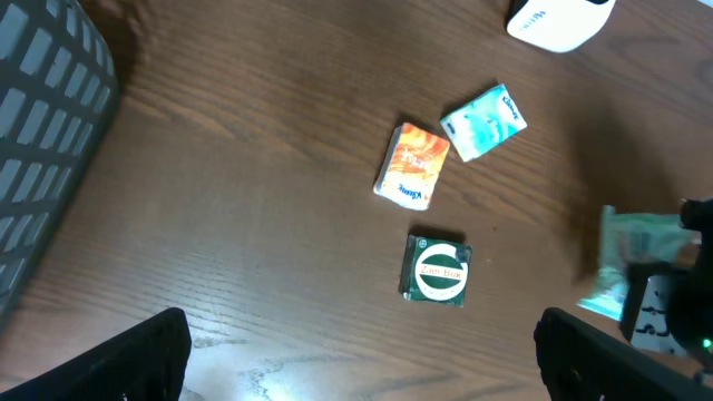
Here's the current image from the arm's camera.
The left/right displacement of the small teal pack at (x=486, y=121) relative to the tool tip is 5.1 in right.
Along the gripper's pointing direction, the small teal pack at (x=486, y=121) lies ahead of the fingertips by 11.6 in.
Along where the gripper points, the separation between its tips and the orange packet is 10.4 in.
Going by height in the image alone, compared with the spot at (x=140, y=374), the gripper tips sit higher.
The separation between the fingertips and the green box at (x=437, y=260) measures 10.8 in.
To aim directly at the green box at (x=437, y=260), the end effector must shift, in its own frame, down.
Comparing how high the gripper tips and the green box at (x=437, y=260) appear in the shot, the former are lower.
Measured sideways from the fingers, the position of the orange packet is 2.2 in right.
